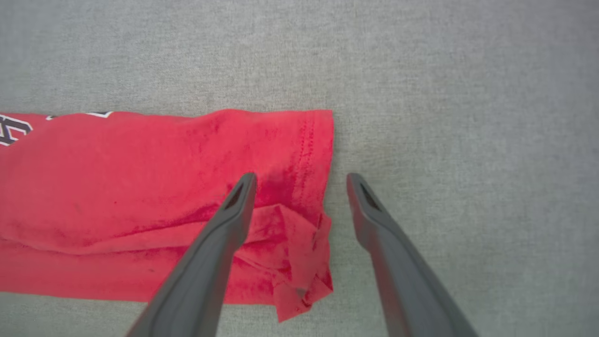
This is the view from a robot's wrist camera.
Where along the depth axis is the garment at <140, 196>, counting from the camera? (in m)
0.149 m
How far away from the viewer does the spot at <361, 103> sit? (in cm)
15.4 cm
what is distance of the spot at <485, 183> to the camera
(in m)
0.142 m
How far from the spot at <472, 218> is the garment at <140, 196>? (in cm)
21.3 cm
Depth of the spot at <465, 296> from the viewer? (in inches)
5.4 in
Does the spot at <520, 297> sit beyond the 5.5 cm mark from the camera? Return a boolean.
true
